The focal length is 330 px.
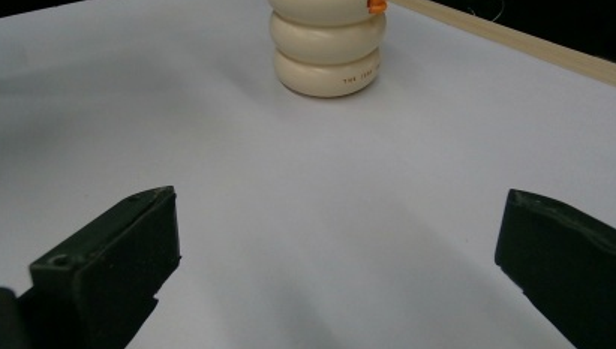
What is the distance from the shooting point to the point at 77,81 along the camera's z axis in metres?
0.336

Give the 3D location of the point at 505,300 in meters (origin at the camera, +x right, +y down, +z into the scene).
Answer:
(0.102, 0.065, 0.168)

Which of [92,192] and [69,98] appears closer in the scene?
[92,192]

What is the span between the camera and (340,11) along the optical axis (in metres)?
0.238

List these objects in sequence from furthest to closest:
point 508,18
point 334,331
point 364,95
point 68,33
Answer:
point 508,18 > point 68,33 > point 364,95 > point 334,331

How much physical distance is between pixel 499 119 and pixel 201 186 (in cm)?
24.3

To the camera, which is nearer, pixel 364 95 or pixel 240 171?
pixel 240 171

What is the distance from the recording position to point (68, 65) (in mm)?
360

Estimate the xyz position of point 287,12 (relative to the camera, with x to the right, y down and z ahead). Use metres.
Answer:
(-0.016, -0.124, 0.247)

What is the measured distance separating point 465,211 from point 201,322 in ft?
0.550

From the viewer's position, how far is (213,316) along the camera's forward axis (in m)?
0.170

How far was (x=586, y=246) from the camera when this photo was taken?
66 mm

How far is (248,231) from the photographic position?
0.204 m

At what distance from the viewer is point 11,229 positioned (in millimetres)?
212

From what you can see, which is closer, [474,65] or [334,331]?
[334,331]

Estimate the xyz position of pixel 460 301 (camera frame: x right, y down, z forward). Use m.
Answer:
(0.079, 0.066, 0.169)

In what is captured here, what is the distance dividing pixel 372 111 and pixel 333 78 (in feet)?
0.143

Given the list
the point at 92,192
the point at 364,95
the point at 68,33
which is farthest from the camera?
the point at 68,33

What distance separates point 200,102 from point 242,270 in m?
0.178

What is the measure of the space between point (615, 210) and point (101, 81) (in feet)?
1.452

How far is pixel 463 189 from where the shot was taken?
0.716 ft

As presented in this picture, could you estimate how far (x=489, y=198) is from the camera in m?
0.212

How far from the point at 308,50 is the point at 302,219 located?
0.139 metres
